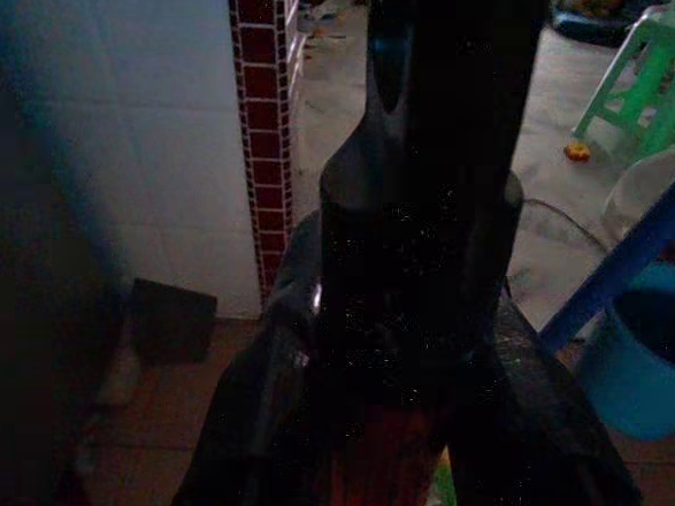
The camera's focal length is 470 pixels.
### What's the depth to the point at (116, 429)?
81.9 cm

### Say which is nearer to the lens: the point at (303, 297) or the point at (259, 61).
the point at (303, 297)

### Is the camera closer to the point at (193, 238) than to the point at (153, 151)? Return a boolean.
false

### How far is the point at (192, 368) to the point at (153, 151)?
41.6 cm

### what depth is the point at (404, 247) at
5.6 cm

### Estimate depth: the point at (192, 368).
89.9 cm

